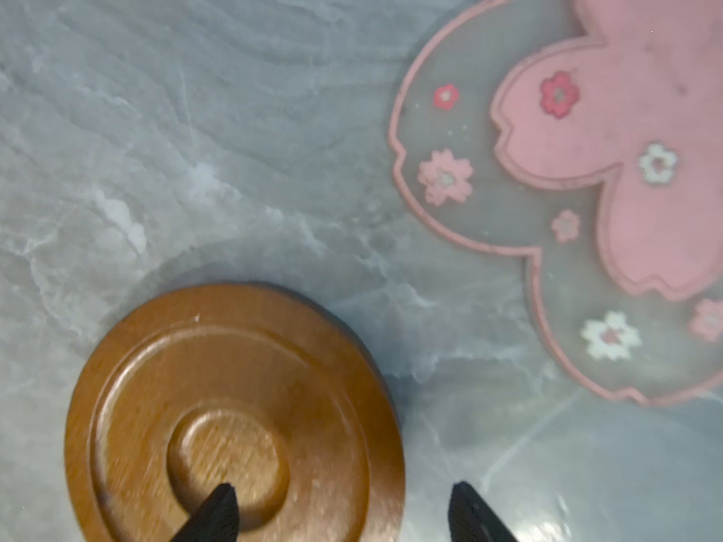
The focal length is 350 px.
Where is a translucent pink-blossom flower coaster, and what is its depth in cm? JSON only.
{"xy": [640, 157], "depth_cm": 9.6}
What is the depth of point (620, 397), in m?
0.10
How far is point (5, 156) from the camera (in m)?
0.12
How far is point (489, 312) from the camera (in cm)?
10.5
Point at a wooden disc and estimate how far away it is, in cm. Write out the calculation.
Pixel: (227, 388)
Endpoints: (65, 441), (403, 462)
Span in pixels = √((403 − 65)² + (462 − 441)²) = 339 px
Actual span ≈ 10.8 cm
Depth = focal length × actual span ÷ span in pixels = 350 × 10.8 ÷ 339 = 11.2 cm
